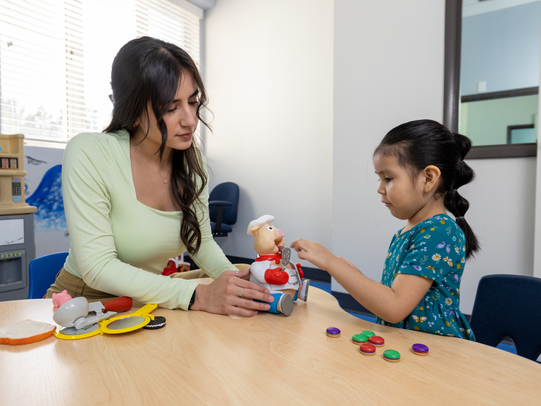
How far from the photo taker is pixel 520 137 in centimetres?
187

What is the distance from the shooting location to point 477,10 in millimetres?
1963

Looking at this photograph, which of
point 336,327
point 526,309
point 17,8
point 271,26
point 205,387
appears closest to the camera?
point 205,387

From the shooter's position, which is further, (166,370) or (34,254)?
(34,254)

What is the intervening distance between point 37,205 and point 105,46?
1512 millimetres

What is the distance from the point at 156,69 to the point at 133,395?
749 millimetres

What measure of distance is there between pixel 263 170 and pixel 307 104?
770 mm

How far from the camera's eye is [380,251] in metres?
2.26

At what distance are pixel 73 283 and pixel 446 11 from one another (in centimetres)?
222

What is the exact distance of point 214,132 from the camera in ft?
12.7

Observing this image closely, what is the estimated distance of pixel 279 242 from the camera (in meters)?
0.91

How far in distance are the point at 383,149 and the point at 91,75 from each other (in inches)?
114

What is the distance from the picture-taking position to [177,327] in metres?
0.72

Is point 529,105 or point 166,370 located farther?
point 529,105

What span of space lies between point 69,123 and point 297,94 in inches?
78.1

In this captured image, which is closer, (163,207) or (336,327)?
(336,327)

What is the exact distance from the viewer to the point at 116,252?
90cm

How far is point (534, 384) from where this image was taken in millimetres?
537

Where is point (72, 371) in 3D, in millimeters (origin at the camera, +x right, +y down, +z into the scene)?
(-302, 256, 541)

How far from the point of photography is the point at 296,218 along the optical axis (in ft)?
11.2

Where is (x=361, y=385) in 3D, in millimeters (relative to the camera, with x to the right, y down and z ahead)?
(128, 259, 516)

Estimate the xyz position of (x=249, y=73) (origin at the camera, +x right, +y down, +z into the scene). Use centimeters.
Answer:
(-22, -131, 368)

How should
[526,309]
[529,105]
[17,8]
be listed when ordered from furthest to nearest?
[17,8], [529,105], [526,309]
